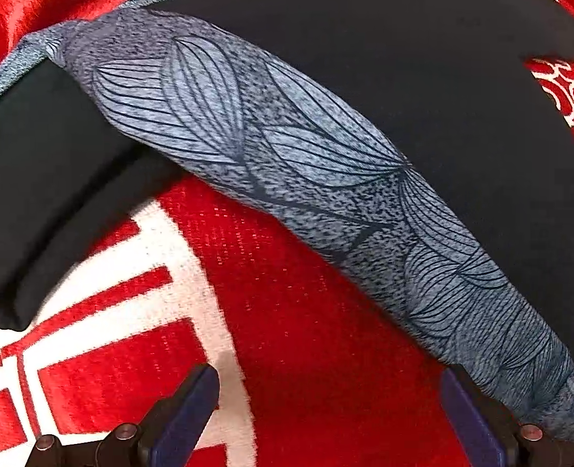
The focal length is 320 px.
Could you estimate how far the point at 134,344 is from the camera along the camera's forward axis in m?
0.120

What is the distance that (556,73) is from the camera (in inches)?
6.24

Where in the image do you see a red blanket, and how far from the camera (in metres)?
[326,341], 0.124 metres

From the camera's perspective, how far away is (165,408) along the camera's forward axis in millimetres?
88

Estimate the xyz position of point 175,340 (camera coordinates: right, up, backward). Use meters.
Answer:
(-0.048, -0.043, -0.121)

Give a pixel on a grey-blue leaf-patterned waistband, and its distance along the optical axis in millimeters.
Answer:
(305, 167), 110 millimeters

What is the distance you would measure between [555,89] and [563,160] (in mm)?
77

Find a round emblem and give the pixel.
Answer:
[111, 341]

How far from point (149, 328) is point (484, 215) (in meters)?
0.154

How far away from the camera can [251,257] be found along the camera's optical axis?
129 mm

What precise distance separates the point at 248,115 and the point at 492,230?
0.368 ft

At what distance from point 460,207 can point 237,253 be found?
0.095m

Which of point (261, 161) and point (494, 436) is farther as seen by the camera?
point (261, 161)

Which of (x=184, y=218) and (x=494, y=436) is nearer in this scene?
(x=494, y=436)

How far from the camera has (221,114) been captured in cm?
10.7

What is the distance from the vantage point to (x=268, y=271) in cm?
12.9

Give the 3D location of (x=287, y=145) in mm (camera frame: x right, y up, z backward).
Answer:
(-1, 31, -109)

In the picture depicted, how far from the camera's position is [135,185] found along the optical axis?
0.130 metres

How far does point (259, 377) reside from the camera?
0.120 meters
